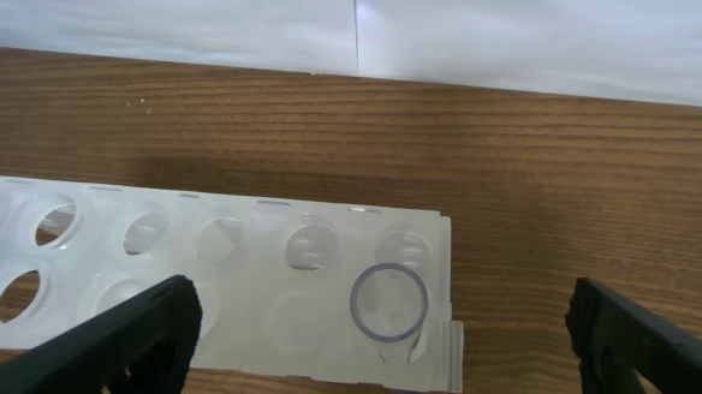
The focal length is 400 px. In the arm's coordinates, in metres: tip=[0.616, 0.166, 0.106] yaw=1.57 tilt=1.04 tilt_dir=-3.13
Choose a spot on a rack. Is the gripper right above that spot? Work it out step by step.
Rack: pixel (260, 310)
Spot straight below the gripper: (384, 324)
Gap right in the picture ≈ -0.040 m
Gap up in the picture ≈ 0.003 m
Picture right, in the arm's axes = (cos(yaw), sin(yaw)) = (cos(1.57), sin(1.57)) = (0.001, 1.000)
Picture up, in the arm's axes = (-sin(yaw), cos(yaw)) = (-1.000, 0.001)
Move = gap right × picture right + gap up × picture up = -0.040 × (0.001, 1.000) + 0.003 × (-1.000, 0.001) = (-0.003, -0.040) m
Goal = tip + move = (0.616, 0.166) + (-0.003, -0.040) = (0.613, 0.126) m
Length of the move = √((-0.003)² + (-0.040)²) = 0.040 m
Lined up (within 0.02 m)? 0.040 ≥ 0.02, so no
